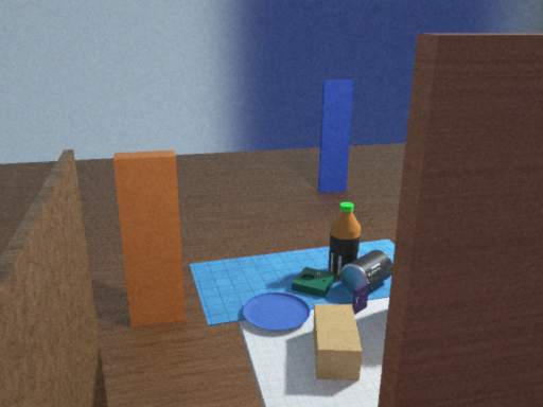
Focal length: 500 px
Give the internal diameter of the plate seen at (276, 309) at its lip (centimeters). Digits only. 13.7
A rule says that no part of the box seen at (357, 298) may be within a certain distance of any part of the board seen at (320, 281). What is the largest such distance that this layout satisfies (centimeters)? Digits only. 7.8
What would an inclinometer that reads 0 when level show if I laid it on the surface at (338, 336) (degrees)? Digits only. 0
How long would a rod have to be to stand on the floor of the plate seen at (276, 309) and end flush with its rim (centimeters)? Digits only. 0.8
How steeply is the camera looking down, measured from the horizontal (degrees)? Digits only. 21
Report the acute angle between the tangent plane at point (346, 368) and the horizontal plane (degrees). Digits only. 90
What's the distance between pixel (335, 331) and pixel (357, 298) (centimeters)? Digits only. 16.4
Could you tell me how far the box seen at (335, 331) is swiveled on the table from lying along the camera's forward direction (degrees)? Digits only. 2
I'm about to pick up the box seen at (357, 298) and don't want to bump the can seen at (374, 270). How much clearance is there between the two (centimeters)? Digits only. 1.8
